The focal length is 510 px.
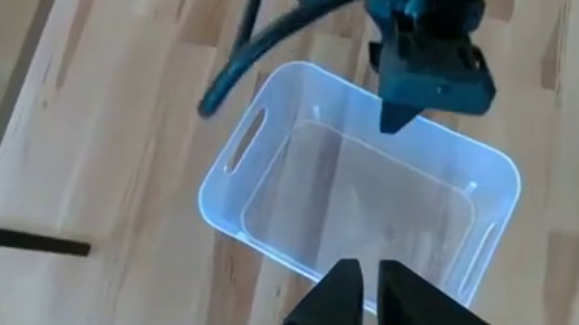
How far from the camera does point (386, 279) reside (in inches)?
3.61

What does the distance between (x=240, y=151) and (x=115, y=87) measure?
0.137 metres

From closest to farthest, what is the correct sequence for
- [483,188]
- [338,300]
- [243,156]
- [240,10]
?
[338,300] < [483,188] < [243,156] < [240,10]

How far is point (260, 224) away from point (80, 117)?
0.658 feet

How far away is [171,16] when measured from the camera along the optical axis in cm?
51.1

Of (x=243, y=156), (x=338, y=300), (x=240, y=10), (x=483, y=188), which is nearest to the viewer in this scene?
(x=338, y=300)

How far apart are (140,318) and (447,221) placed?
0.268m

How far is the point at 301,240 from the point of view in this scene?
1.393ft

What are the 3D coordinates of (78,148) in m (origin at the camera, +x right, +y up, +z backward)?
(-0.191, 0.012, -0.476)

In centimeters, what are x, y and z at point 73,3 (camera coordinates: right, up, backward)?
(-21.2, 15.6, -52.8)

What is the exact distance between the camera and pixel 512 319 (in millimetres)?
382

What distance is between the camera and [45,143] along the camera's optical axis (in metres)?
0.481

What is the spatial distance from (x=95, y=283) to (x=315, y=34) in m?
0.297

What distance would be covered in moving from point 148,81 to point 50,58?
0.102m

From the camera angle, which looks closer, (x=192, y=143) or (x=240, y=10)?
(x=192, y=143)

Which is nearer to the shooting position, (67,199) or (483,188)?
(483,188)

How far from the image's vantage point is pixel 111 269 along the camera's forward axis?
1.431ft

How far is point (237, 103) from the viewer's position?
0.473m

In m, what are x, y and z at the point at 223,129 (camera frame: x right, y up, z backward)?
(-0.059, 0.029, -0.466)

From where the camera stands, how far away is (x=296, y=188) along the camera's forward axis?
439 millimetres

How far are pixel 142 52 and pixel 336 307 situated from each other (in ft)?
1.528

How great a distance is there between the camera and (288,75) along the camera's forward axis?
0.476m

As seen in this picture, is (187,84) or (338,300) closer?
(338,300)
